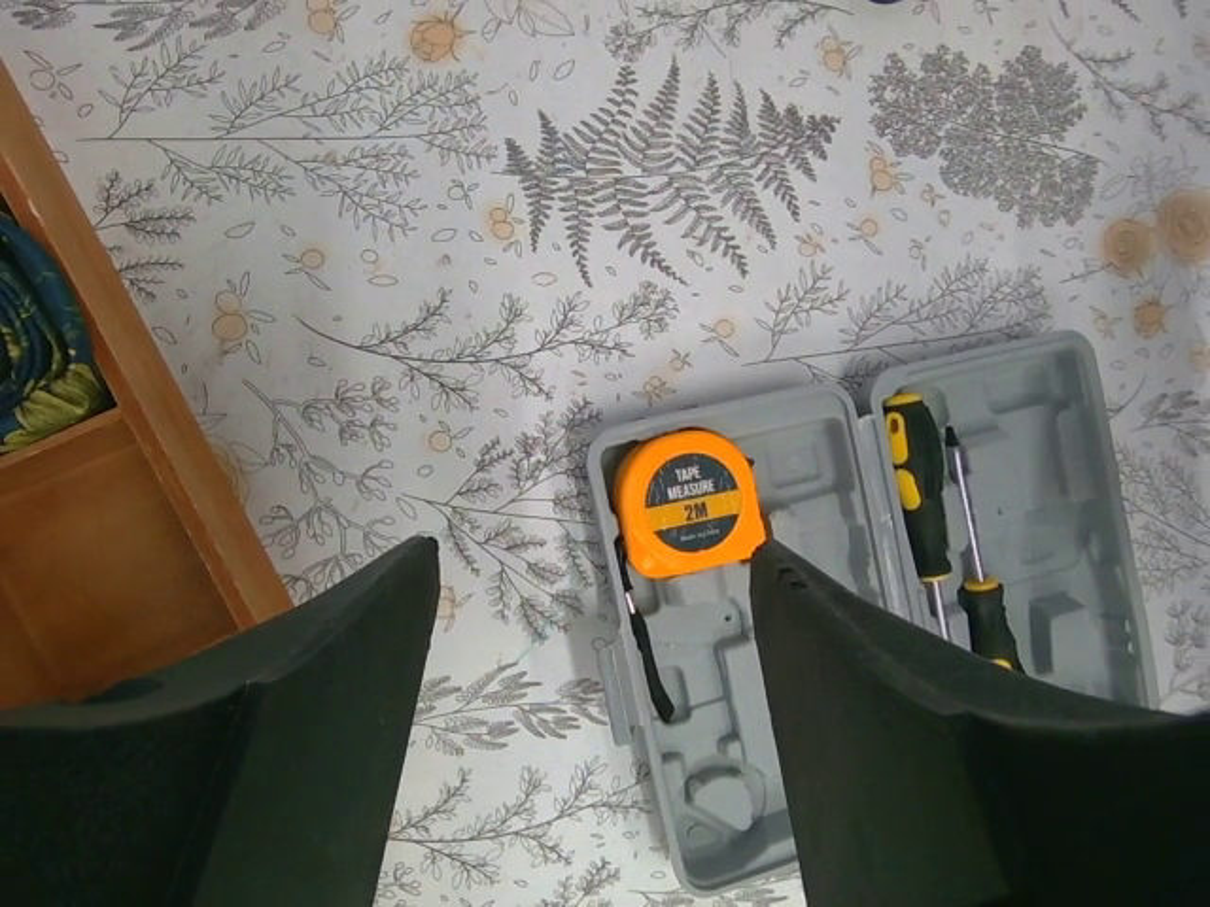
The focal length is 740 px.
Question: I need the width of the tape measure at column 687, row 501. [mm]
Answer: 58 mm.

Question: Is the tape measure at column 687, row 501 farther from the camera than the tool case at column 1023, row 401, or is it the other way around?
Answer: The tool case.

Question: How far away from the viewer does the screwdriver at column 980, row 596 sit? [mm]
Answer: 332 mm.

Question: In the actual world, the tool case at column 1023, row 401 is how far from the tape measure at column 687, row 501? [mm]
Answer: 182 mm.

